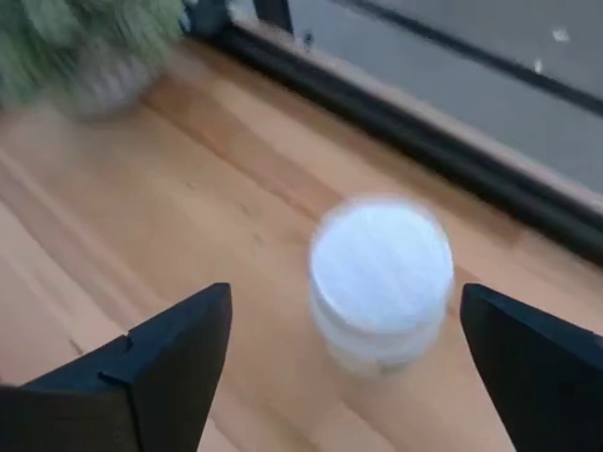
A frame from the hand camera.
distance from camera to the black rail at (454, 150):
9.1 inches
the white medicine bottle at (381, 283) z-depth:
4.8 inches
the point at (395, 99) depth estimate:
10.0 inches
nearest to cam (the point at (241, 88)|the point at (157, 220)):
the point at (157, 220)
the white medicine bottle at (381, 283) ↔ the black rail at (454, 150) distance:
5.6 inches
